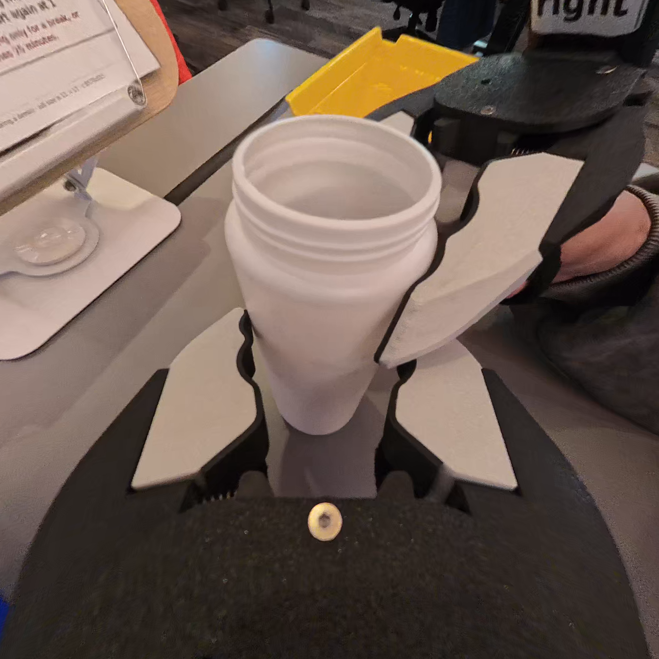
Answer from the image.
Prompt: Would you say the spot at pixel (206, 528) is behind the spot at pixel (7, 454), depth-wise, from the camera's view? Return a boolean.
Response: False

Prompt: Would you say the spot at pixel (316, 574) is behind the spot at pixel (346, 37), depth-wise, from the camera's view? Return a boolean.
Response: False

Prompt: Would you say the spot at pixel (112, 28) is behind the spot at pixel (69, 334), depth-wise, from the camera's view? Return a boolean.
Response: False

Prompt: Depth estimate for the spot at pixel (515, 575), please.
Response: 43 mm

